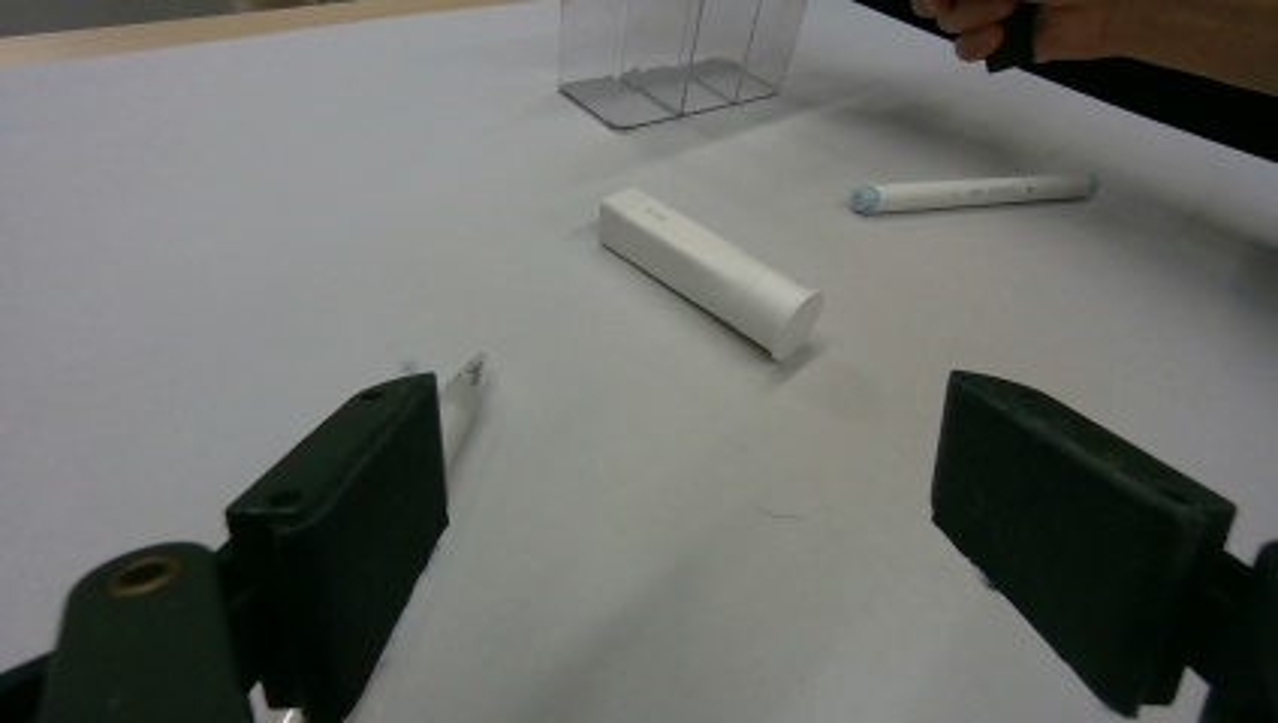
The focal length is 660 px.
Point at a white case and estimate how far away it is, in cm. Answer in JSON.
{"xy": [709, 272], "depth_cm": 22.8}
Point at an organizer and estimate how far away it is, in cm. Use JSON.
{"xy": [679, 61], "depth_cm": 33.3}
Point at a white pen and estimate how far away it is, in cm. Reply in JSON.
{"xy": [975, 188], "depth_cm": 31.6}
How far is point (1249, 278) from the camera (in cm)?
31.2
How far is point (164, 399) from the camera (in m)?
0.183
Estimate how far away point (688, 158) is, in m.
0.326
